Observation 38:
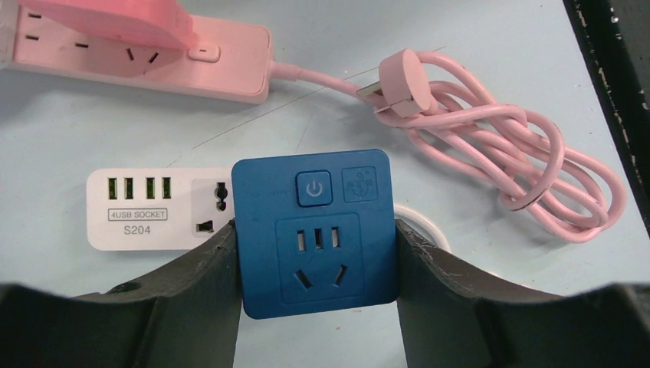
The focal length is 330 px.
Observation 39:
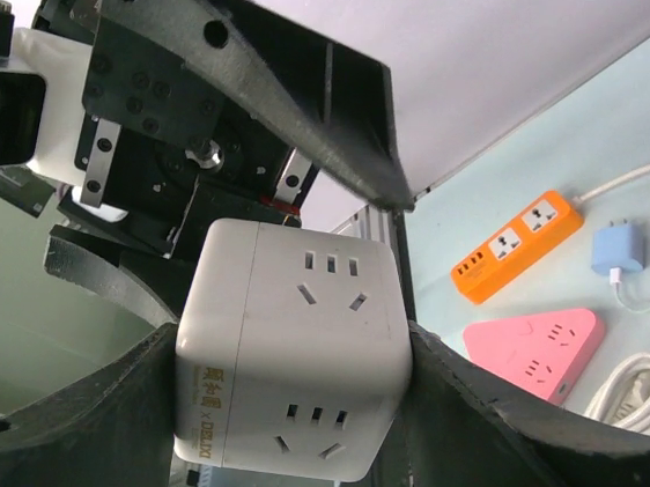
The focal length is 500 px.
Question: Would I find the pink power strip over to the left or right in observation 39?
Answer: Right

